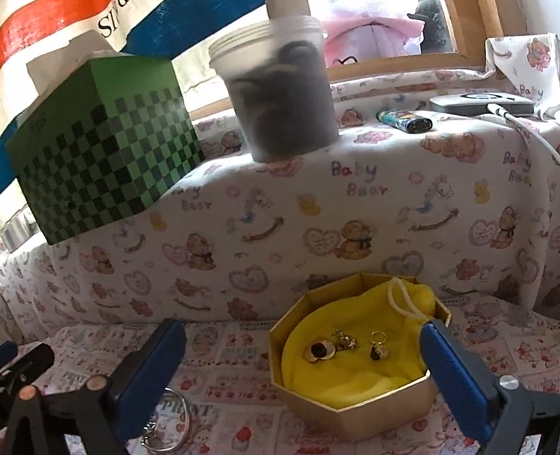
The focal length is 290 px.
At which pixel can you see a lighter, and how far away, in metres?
(404, 121), 0.193 metres

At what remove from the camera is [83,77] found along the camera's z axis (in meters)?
0.159

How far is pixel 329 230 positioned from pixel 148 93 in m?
0.204

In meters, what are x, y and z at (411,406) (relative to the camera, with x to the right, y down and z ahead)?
(0.071, 0.099, 0.125)

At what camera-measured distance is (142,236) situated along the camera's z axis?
0.250m

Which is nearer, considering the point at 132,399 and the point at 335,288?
the point at 132,399

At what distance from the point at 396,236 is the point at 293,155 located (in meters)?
0.100

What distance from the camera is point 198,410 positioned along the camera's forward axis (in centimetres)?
19.1

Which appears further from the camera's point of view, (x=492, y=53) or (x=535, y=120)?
(x=492, y=53)

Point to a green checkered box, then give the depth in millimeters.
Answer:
(102, 148), 188 millimeters

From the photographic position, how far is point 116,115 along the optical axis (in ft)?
0.603

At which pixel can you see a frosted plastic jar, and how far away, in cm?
(279, 89), 19.2 cm

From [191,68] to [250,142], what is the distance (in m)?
0.134

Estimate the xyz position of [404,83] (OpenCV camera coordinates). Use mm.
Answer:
(125, -151, 251)

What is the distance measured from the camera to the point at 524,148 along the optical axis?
0.151 meters

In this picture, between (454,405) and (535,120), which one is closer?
(454,405)

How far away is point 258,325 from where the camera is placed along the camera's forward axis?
0.870 ft

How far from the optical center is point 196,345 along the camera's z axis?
10.36 inches

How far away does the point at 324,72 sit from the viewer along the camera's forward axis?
0.654 ft

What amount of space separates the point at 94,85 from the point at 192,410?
261 millimetres
